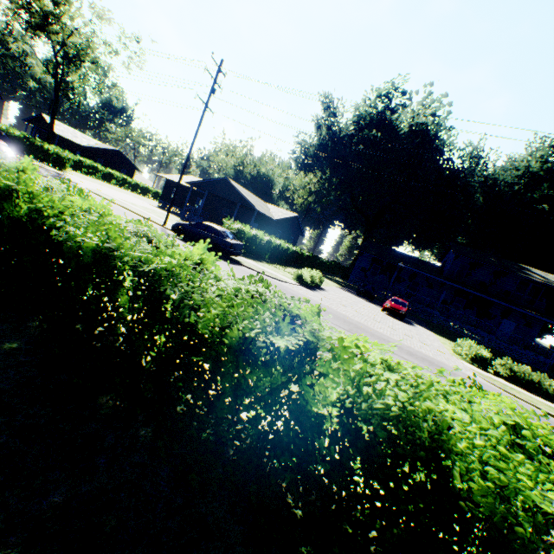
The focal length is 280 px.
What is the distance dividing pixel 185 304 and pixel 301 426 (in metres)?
1.39

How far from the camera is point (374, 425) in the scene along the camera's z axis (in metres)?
1.80

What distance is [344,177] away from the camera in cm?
5603

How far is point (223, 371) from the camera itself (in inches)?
89.7

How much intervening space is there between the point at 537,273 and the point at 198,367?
1648 inches

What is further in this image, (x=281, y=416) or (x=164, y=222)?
(x=164, y=222)

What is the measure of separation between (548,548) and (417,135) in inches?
2062

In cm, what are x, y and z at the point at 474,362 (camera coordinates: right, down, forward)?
(1115, 481, 1562)

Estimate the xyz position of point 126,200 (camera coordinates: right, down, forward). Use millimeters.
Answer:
(-16240, -8284, 29953)

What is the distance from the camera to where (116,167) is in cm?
5653

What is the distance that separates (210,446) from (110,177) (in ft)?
190

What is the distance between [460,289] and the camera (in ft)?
105

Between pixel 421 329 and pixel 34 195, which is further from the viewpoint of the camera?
pixel 421 329

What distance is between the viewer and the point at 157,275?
2.78 m

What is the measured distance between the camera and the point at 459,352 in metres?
16.8

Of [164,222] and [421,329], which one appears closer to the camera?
[164,222]

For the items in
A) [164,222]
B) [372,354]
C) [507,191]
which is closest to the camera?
[372,354]

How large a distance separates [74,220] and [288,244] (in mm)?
29520

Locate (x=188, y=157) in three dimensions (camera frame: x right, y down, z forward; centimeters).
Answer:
(-624, -837, 1947)

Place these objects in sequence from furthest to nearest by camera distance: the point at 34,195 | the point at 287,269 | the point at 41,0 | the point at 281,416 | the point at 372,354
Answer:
1. the point at 41,0
2. the point at 287,269
3. the point at 34,195
4. the point at 281,416
5. the point at 372,354

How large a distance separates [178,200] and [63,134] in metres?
25.4

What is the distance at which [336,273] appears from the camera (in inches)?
2454

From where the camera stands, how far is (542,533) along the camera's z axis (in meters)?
1.44
